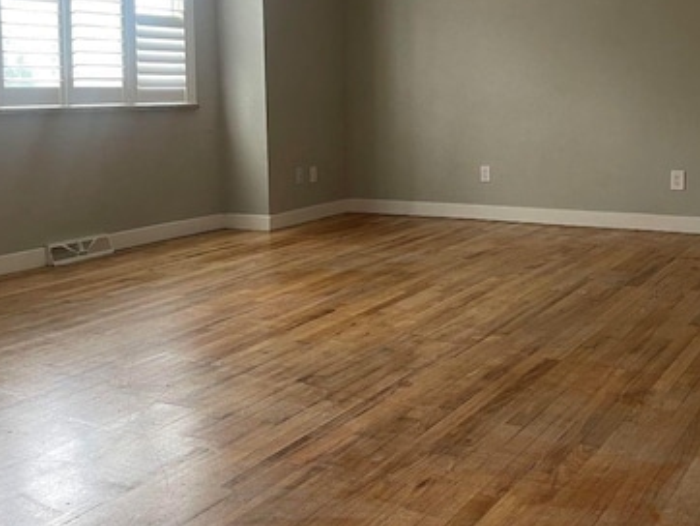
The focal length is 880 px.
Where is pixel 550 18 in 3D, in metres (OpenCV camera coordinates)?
(1.38, -1.69, 5.94)

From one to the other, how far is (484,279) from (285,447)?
2.24 metres

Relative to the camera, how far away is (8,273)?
4.79 meters

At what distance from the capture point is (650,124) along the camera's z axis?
5725mm

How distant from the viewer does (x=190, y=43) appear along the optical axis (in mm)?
5869

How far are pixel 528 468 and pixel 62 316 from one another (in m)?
2.38

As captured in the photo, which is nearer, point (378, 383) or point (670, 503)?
point (670, 503)

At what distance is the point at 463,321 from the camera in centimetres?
367

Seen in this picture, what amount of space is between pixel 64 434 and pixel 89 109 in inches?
120

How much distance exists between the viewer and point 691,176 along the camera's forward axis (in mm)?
5661

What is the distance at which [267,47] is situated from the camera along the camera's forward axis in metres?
5.96

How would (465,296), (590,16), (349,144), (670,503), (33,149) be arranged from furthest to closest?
(349,144)
(590,16)
(33,149)
(465,296)
(670,503)

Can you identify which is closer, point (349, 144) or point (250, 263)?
point (250, 263)

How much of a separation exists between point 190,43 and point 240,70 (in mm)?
394

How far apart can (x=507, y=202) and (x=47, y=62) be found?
3.29 meters

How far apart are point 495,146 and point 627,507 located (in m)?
4.51

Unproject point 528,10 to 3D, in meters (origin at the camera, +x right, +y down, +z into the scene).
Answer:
(1.25, -1.76, 6.01)

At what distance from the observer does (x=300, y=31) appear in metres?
6.29

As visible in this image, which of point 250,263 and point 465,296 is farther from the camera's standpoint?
point 250,263

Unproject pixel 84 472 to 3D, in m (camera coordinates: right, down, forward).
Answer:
(-0.68, 0.53, 2.29)

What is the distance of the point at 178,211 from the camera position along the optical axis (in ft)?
19.5

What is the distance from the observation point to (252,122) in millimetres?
6074

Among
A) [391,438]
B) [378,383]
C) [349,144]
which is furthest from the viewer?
[349,144]
